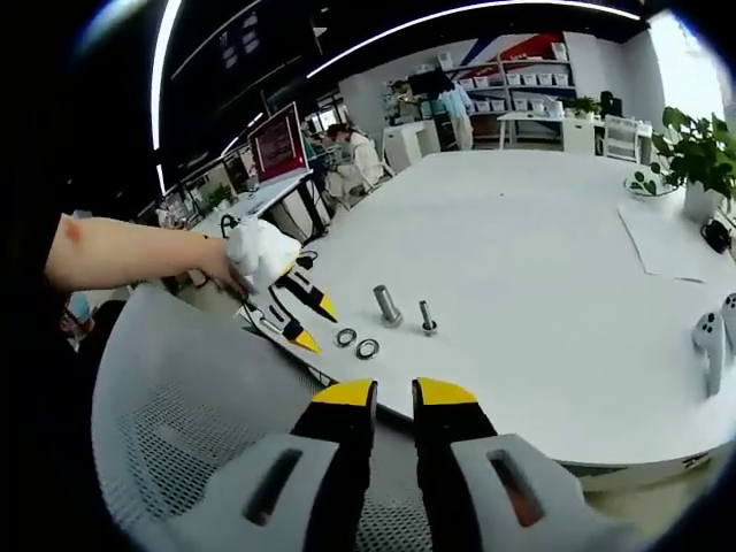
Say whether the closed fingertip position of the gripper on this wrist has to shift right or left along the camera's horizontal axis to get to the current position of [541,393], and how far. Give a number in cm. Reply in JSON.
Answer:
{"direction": "right", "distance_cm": 16.1}

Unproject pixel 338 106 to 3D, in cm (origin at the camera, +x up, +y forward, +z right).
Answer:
(403.6, 481.8, -116.0)

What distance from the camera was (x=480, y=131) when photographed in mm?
4413

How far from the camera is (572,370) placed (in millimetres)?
207

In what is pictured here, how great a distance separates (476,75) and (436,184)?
5.203m

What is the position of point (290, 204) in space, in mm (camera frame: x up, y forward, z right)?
(673, 2195, -945)

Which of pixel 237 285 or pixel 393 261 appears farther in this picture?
pixel 393 261

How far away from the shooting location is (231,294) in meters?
2.299

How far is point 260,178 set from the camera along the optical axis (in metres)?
0.852

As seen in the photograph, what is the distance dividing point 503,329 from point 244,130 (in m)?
5.912

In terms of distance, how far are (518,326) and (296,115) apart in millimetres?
795

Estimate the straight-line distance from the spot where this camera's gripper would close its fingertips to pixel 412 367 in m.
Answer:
0.181

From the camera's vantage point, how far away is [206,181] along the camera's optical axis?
4005mm

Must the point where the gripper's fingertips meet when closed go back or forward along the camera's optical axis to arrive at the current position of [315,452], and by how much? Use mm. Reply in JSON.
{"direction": "back", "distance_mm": 75}

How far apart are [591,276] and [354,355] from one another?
40.3 cm

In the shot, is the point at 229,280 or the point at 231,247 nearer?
the point at 231,247

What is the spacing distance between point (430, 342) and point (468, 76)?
5.867m

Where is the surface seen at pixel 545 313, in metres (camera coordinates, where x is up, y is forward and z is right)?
(-0.057, 0.284, 0.223)

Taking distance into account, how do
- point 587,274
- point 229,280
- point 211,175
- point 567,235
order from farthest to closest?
point 211,175
point 567,235
point 587,274
point 229,280

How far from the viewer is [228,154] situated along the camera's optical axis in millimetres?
4148

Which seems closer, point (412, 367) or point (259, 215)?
point (412, 367)

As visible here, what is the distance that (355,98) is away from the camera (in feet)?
15.409

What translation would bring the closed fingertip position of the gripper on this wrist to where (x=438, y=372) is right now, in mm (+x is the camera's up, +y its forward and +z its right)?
(-68, 149, 53)

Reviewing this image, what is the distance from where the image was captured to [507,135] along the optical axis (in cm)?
402.2

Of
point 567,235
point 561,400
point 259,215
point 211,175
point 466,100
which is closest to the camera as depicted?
point 561,400

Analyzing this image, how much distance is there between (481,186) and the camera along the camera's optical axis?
0.675m

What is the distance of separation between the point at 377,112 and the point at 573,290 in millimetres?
5883
